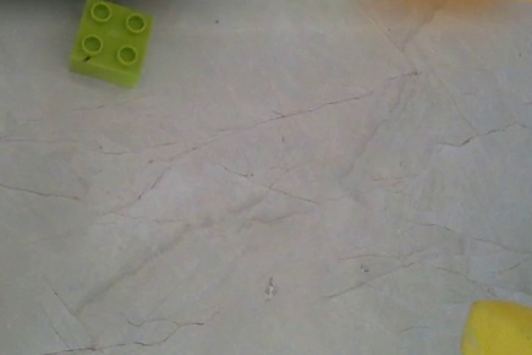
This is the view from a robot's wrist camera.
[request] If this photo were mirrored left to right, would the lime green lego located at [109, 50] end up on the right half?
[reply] yes
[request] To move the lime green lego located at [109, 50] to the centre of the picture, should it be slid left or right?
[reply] right
